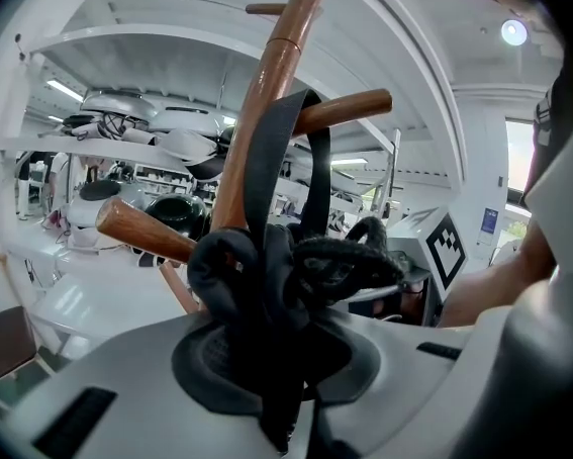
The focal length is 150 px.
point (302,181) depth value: 62.6 cm
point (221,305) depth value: 7.4 cm
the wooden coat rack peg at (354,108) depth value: 7.5 cm
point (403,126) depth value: 172.4 cm
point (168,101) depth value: 65.9 cm
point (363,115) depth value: 7.9 cm
